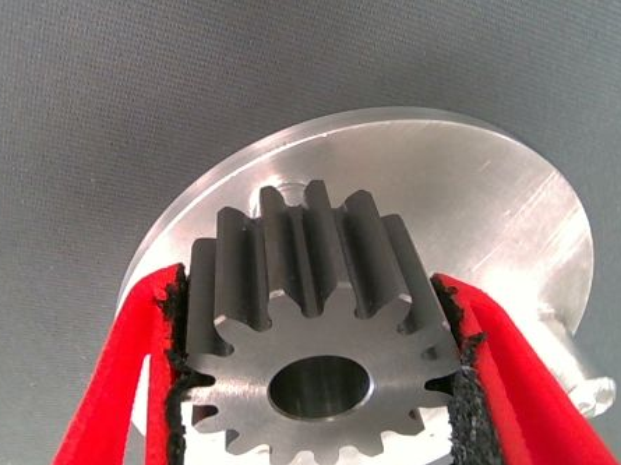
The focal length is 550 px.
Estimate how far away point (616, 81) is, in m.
0.132
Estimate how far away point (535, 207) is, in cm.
13.1
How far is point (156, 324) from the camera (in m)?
0.079
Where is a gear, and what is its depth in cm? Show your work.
Location: (323, 344)
Edges: (188, 327), (445, 319)
Size in pixels = √((445 - 188)² + (327 - 319)²) = 257 px
Actual size ≈ 3.6 cm
Distance from the camera = focal length × actual size / size in pixels = 550 × 3.6 / 257 = 7.7 cm
